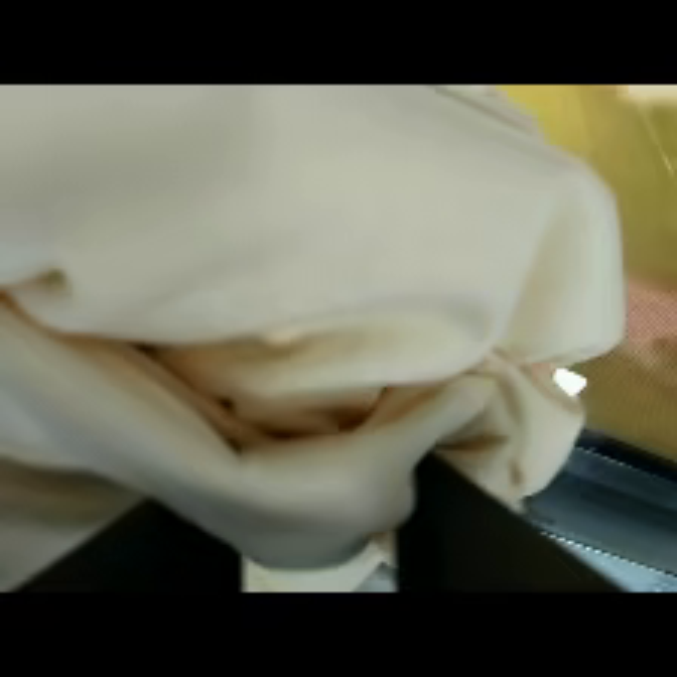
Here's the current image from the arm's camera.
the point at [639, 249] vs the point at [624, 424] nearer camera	The point at [639, 249].
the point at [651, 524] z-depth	272 mm.
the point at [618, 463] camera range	262 mm.
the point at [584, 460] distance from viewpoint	260 mm.
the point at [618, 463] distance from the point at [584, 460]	13 mm.
